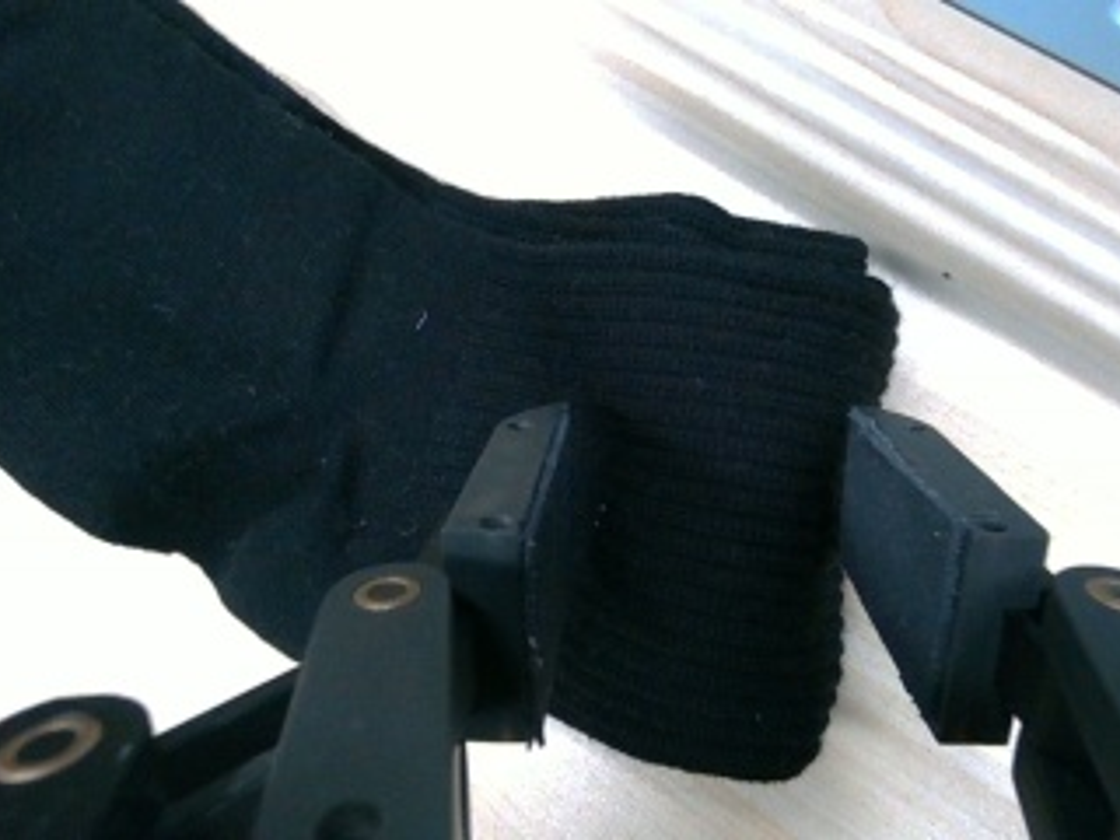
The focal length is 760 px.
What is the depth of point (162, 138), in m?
0.152
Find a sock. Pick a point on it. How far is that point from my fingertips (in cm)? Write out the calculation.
Where the fingertips would meet: at (702, 463), depth ≈ 11.2 cm
Sock: at (232, 330), depth ≈ 14.5 cm
Ahead = object depth - fingertip depth = 14.5 - 11.2 = 3.3 cm
Right of the fingertips ≈ -8.7 cm
Down from the fingertips ≈ -2.3 cm
Straight-line distance = √(ahead² + right² + down²) = √(3.3² + (-8.7)² + (-2.3)²) = 9.6 cm
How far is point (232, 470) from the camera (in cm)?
14.4
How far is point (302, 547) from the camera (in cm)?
13.7
